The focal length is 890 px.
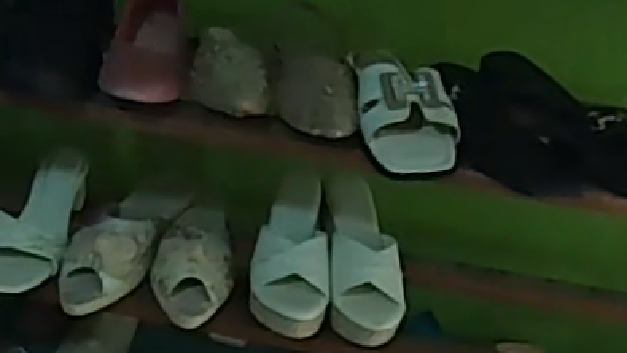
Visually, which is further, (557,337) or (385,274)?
(557,337)

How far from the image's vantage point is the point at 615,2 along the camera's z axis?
3.561 feet

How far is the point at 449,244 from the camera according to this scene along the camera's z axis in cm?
139.1

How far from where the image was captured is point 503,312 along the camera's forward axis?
1.31 metres

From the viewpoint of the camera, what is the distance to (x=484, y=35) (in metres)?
1.12

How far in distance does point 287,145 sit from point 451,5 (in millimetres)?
366

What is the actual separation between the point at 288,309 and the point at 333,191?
0.19 metres

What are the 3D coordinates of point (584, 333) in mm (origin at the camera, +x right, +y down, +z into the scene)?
(366, 215, 1262)

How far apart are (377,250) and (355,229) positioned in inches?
1.99

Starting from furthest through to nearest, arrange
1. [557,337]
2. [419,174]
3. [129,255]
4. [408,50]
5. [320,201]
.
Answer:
[557,337] → [408,50] → [320,201] → [129,255] → [419,174]

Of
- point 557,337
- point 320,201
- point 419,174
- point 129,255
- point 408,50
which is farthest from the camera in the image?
point 557,337

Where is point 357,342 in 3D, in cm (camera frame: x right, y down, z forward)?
(4.5, 17.4, 93.6)

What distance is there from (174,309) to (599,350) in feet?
2.10

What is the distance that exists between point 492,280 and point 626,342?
0.25 meters

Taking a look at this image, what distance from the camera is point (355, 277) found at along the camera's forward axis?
37.30 inches

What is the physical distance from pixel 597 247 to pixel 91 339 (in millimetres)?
719

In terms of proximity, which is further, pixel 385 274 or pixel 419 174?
pixel 385 274

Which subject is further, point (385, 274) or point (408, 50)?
point (408, 50)

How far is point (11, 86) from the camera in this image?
75.8 centimetres

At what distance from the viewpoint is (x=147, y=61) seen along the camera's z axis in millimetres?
828

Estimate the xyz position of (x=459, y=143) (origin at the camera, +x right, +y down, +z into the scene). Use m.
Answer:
(0.131, -0.029, 0.843)

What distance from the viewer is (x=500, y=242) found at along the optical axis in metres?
1.37

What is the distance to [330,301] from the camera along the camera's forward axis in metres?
0.94
